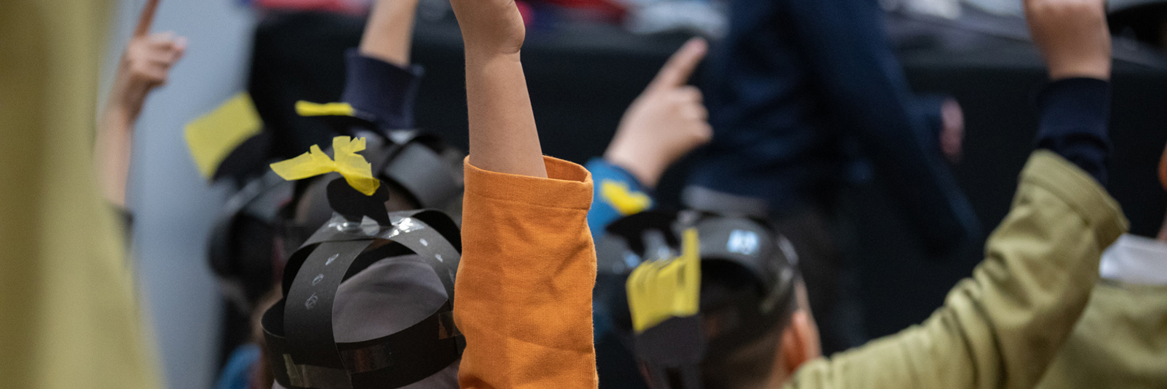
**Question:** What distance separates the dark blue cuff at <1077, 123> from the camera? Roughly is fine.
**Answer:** 80 cm

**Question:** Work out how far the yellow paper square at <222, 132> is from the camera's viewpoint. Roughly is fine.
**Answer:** 97 cm

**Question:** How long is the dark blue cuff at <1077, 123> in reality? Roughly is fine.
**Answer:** 9 cm

